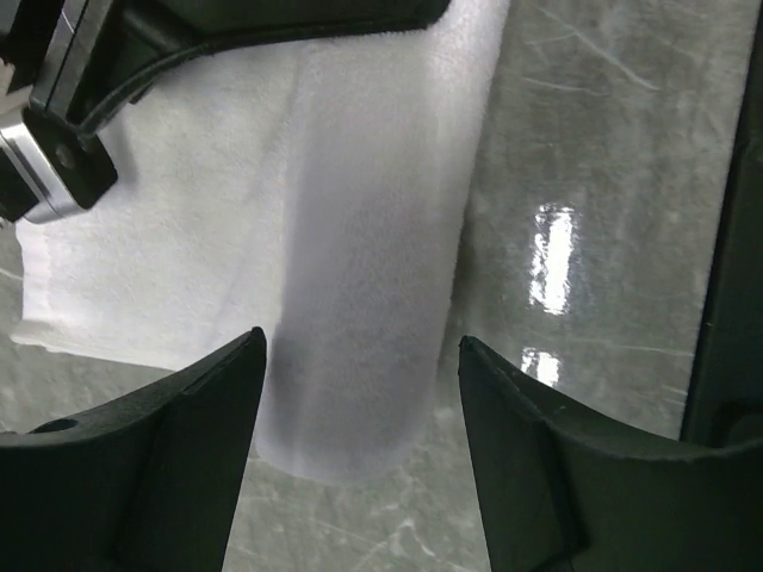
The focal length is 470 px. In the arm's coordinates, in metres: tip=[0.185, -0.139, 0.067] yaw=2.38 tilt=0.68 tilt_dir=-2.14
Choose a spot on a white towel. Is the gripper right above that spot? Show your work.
White towel: at (348, 223)
Going straight down, the gripper lands at: (389, 299)
Offset right in the picture ≈ -0.010 m
Offset up in the picture ≈ 0.036 m
Picture right, in the arm's axes = (cos(yaw), sin(yaw)) = (cos(2.38), sin(2.38)) = (-0.724, 0.690)
Picture up, in the arm's axes = (-sin(yaw), cos(yaw)) = (-0.690, -0.724)
Move = offset right × picture right + offset up × picture up = -0.010 × (-0.724, 0.690) + 0.036 × (-0.690, -0.724) = (-0.018, -0.033) m
Target = tip + move = (0.185, -0.139) + (-0.018, -0.033) = (0.167, -0.172) m
Distance to move = √((-0.018)² + (-0.033)²) = 0.038 m
Lined up (within 0.02 m)? 0.038 ≥ 0.02, so no
